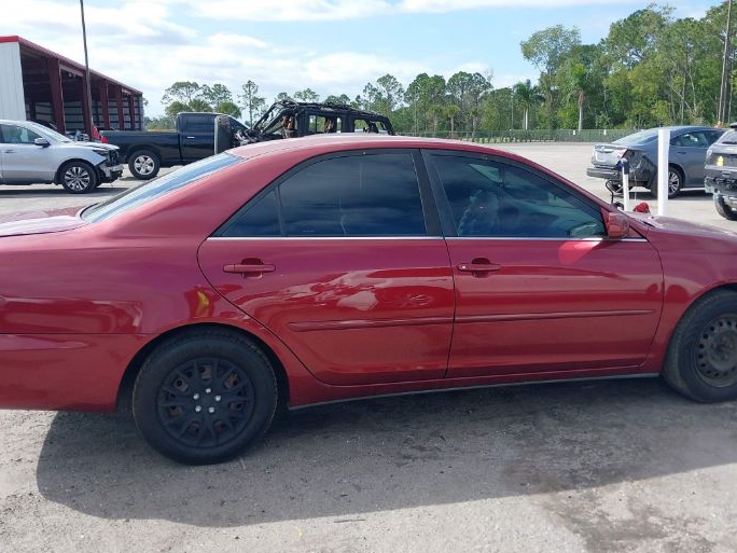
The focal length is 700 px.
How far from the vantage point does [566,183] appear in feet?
12.8

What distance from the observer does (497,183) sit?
12.6ft

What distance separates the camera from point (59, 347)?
127 inches

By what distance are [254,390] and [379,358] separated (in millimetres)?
635

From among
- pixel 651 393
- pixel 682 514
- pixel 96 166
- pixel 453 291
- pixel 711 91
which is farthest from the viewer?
pixel 711 91

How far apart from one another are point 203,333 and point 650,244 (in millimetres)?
2469

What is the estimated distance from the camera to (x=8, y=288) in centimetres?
316

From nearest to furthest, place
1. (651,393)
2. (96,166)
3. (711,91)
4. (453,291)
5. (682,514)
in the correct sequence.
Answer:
(682,514), (453,291), (651,393), (96,166), (711,91)

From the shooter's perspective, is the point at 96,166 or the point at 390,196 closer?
the point at 390,196

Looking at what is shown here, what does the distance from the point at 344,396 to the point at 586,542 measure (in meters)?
1.37

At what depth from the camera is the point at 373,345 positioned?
3515 mm

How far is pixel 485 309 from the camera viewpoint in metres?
3.60

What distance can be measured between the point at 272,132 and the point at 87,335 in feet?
39.7

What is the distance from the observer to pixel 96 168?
15845mm

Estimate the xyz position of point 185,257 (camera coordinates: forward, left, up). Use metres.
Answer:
(3.30, 0.85, 0.09)

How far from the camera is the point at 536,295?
3.67m

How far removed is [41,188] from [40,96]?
115 feet

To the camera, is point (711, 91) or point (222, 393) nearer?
point (222, 393)

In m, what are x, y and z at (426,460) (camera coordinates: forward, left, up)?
(3.49, -0.29, -0.91)

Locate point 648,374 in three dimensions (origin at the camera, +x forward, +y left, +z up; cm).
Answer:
(405, -163, -57)

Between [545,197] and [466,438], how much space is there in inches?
54.5

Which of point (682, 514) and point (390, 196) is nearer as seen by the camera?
point (682, 514)

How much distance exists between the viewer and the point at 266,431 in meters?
3.75
